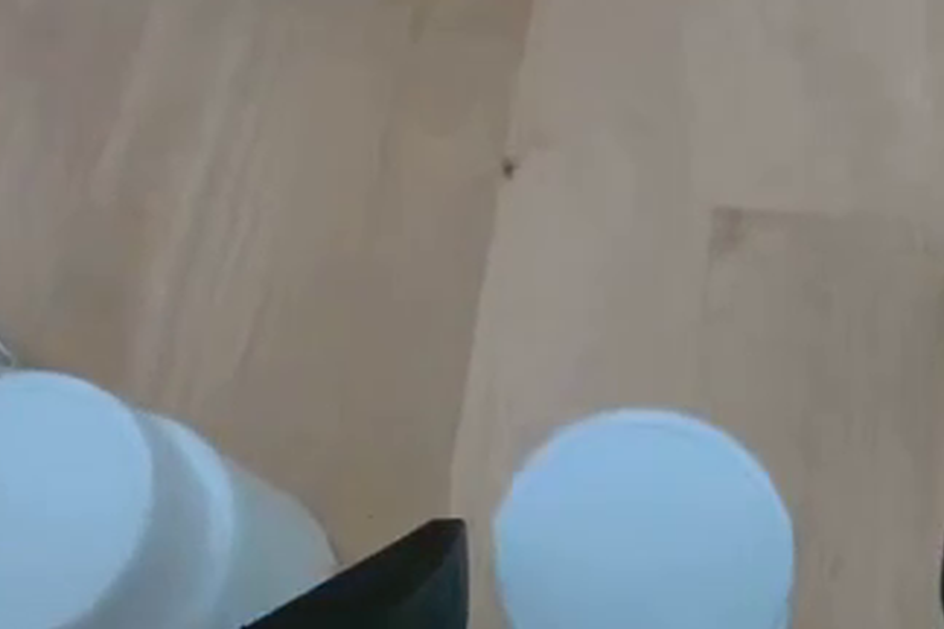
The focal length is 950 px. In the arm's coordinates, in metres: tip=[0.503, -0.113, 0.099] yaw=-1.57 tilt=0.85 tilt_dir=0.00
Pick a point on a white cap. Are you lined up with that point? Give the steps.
White cap: at (642, 516)
Spot straight below the gripper: (696, 572)
Error right in the image ≈ -0.007 m
Error up in the image ≈ 0.008 m
Image right, in the arm's axes = (cos(yaw), sin(yaw)) = (cos(-1.57), sin(-1.57)) = (0.001, -1.000)
Image up, in the arm's axes = (-sin(yaw), cos(yaw)) = (1.000, 0.001)
Move = error right · image right + error up · image up = -0.007 · (0.001, -1.000) + 0.008 · (1.000, 0.001) = (0.008, 0.007) m
Goal = tip + move = (0.503, -0.113) + (0.008, 0.007) = (0.511, -0.106) m
Distance to move = √(0.008² + 0.007²) = 0.011 m
Lined up (within 0.02 m)? 0.011 < 0.02, so yes
